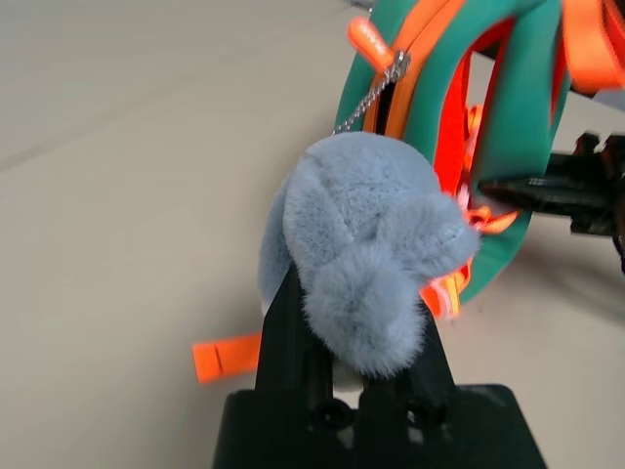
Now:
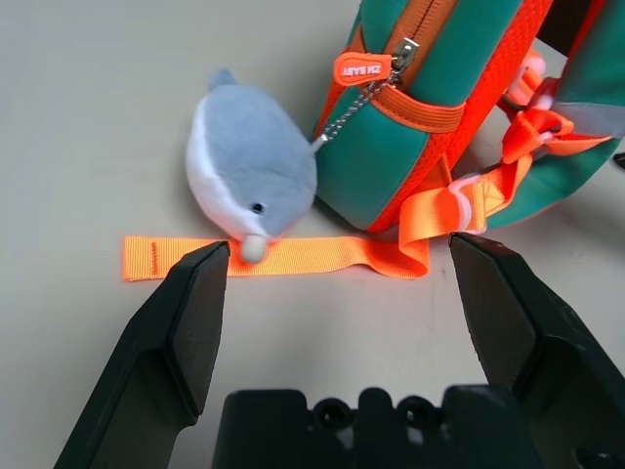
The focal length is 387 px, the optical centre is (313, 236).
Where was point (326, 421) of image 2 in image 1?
on the gripper
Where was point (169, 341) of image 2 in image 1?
on the gripper
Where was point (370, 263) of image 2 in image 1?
hidden
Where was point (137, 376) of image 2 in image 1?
on the gripper
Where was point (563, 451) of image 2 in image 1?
on the gripper
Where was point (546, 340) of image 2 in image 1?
on the gripper
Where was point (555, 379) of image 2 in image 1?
on the gripper
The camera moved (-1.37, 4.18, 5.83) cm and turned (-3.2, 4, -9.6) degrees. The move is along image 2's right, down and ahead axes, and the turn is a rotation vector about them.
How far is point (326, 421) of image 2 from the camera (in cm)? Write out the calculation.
Same point in image 1: it moves with the camera, so can't triangulate
Depth by eye ~ 6.0 cm
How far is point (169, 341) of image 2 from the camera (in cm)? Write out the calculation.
Same point in image 1: it moves with the camera, so can't triangulate
Depth by eye ~ 7.7 cm
